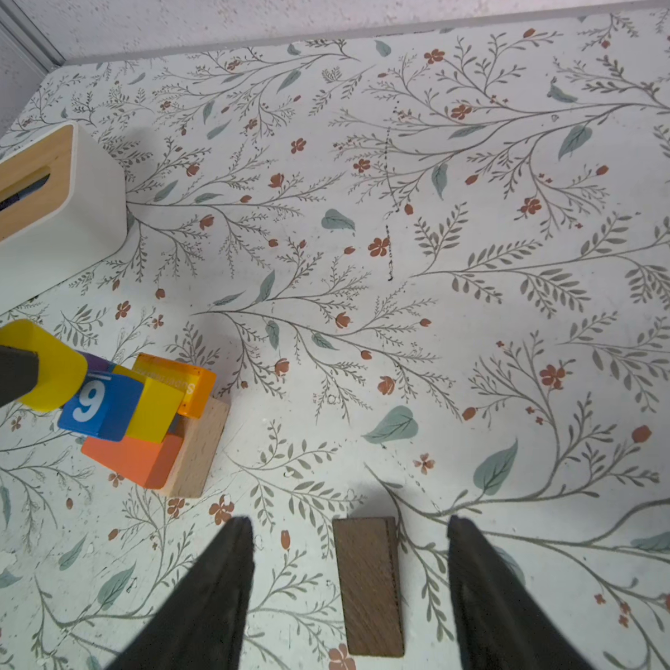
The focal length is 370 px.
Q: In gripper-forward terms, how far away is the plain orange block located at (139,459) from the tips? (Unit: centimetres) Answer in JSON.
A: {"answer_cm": 10.3}
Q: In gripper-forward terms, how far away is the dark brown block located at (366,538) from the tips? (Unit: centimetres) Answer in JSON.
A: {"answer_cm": 6.3}
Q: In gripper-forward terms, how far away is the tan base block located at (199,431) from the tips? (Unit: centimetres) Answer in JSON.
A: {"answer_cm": 12.4}
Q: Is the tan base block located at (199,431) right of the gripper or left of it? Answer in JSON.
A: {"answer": "left"}
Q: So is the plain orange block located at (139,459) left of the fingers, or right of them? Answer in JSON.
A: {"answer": "left"}
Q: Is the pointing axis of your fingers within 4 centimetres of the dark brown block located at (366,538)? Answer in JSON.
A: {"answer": false}
